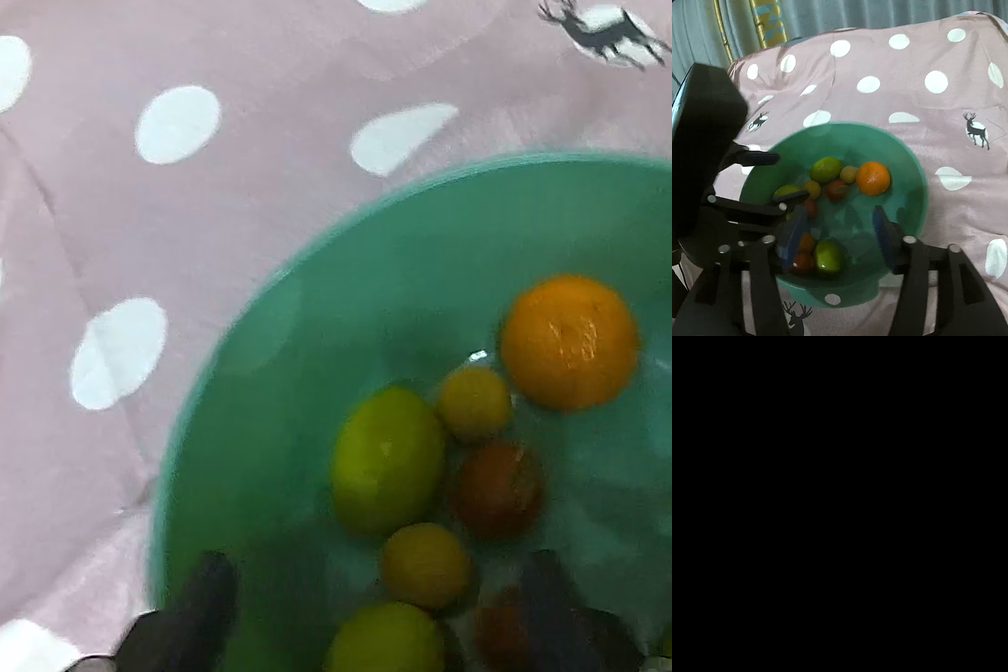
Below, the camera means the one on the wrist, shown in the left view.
### Need depth of the green bowl at pixel (222, 428) from the camera. Reply in plain English.
15.3 cm from the camera.

### Camera-to-point (281, 227) range? Reply in plain English.
About 30.2 cm from the camera.

### How far is the pink cloth at pixel (202, 90) from point (54, 334)? Reply in plain English.
Somewhere around 21.1 cm.

### Which is more close to camera, point (54, 334) or the pink cloth at pixel (202, 90)? Reply in plain English.
Point (54, 334) is nearer the lens.

### camera to point (618, 176) distance pls
Reply in plain English.
Around 15.2 cm.

### Compare point (442, 448) with point (276, 204): which one is closer to the camera? Reply in plain English.
Point (442, 448) sits closer.

